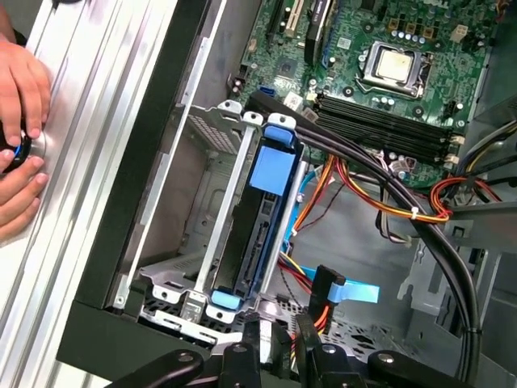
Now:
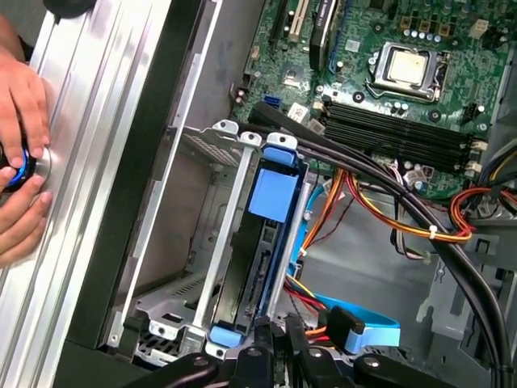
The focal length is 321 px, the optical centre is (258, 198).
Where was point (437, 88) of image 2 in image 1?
[421, 86]
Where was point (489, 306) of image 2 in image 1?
[462, 279]
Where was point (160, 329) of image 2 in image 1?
[163, 293]
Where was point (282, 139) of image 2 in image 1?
[282, 119]
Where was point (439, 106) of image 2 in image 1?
[422, 102]
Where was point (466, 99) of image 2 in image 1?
[446, 97]
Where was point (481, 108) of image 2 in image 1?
[460, 106]
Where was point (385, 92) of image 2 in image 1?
[373, 88]
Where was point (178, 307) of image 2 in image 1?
[178, 277]
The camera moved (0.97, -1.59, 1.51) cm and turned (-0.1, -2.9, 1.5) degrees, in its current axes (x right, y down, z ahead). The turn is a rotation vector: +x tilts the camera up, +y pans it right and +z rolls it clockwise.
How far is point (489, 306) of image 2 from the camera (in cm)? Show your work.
Same point in image 1: (462, 279)
Lens distortion: small
Without the rotation = (462, 279) rotated by (0.1, 2.9, -1.5) degrees = (488, 275)
Disparity in y = 275 - 306 = -31 px
Pixels from centre = 275 - 198 = 77 px
Depth = (focal length * move down - pixels from centre * move ahead) / disparity = (321 * (-1.59) - 77 * 1.51) / (-31) = (-510.39 - 116.27) / (-31) = -626.66 / (-31) = 20.2 cm
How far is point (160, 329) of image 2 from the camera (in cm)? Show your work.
Same point in image 1: (163, 293)
Lens distortion: small
Without the rotation = (163, 293) rotated by (0.1, 2.9, -1.5) degrees = (183, 293)
Disparity in y = 293 - 329 = -36 px
Pixels from centre = 293 - 198 = 95 px
Depth = (focal length * move down - pixels from centre * move ahead) / disparity = (321 * (-1.59) - 95 * 1.51) / (-36) = (-510.39 - 143.45) / (-36) = -653.84 / (-36) = 18.2 cm
